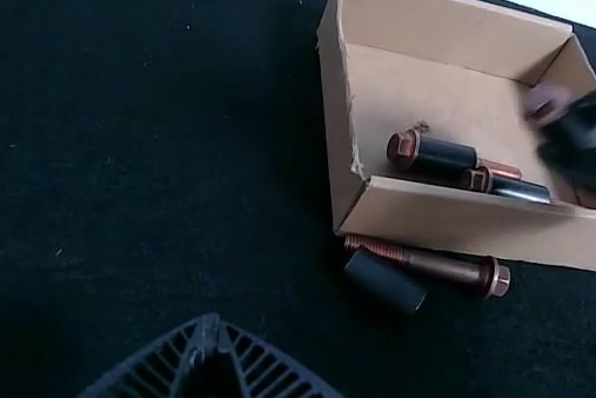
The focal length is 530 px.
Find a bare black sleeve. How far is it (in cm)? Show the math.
Pixel: (382, 279)
Opposite edges: (350, 257), (421, 304)
Span in pixels = √((421 - 350)² + (304 - 257)²) = 85 px
Real span ≈ 3.4 cm
Distance from the camera = focal length · real span / span in pixels = 530 · 3.4 / 85 = 21.2 cm
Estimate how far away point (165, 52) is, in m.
0.275
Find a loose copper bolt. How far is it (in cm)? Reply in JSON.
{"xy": [427, 264], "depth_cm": 22.8}
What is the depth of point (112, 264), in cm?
20.4
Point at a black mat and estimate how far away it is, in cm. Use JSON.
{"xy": [75, 147], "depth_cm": 23.0}
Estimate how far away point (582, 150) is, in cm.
22.0
